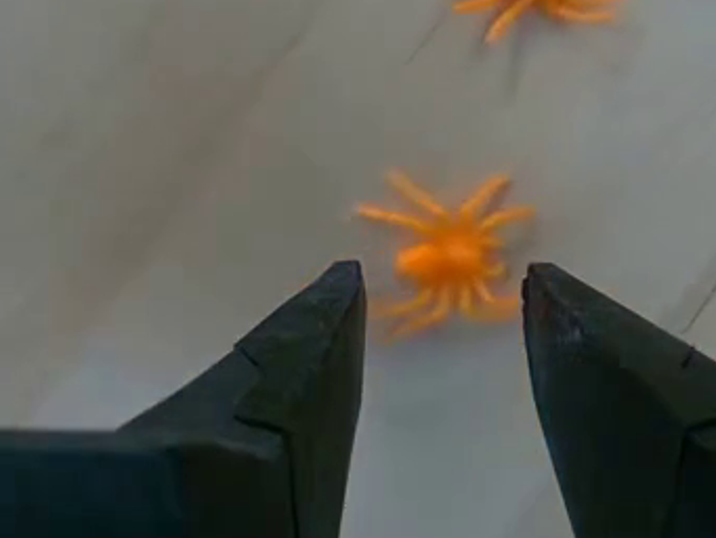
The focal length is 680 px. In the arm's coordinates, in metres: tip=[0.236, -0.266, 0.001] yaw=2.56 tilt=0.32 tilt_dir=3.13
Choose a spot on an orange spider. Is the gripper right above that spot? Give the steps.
Orange spider: at (448, 253)
Where the gripper would land: (435, 283)
Gap right in the picture ≈ 0.003 m
Gap up in the picture ≈ 0.005 m
Picture right, in the arm's axes = (cos(yaw), sin(yaw)) = (cos(2.56), sin(2.56)) = (-0.836, 0.549)
Picture up, in the arm's axes = (-sin(yaw), cos(yaw)) = (-0.549, -0.836)
Move = gap right × picture right + gap up × picture up = 0.003 × (-0.836, 0.549) + 0.005 × (-0.549, -0.836) = (-0.005, -0.003) m
Goal = tip + move = (0.236, -0.266) + (-0.005, -0.003) = (0.231, -0.269) m
Distance to move = √((-0.005)² + (-0.003)²) = 0.006 m
Lined up (within 0.02 m)? 0.006 < 0.02, so yes
